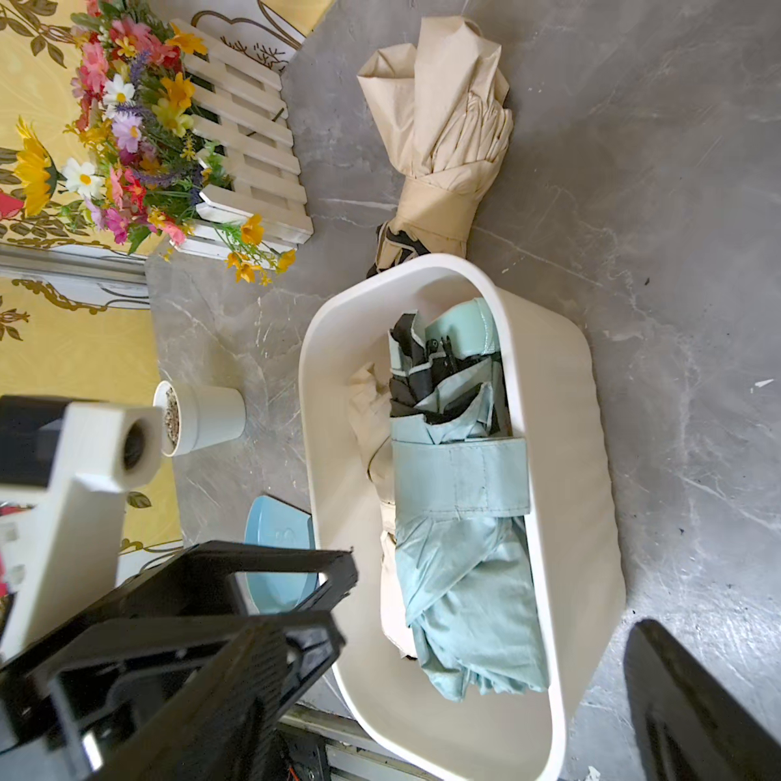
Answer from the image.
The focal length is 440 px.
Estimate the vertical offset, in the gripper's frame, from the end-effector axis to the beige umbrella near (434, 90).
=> up 0.124 m
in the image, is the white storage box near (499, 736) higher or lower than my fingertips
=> lower
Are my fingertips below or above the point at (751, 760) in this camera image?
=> above
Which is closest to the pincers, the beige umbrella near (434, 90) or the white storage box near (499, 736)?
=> the white storage box
